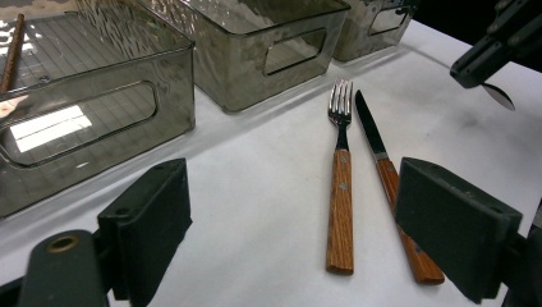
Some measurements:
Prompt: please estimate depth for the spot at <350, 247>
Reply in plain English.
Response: Estimated at 17.7 cm.

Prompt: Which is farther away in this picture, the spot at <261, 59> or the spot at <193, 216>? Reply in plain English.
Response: That's the spot at <261, 59>.

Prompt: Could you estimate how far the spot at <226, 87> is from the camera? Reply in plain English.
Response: Estimated at 23.7 cm.

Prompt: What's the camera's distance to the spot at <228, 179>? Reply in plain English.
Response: 20.8 cm.

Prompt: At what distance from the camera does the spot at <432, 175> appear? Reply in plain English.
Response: I'd estimate 7.9 cm.

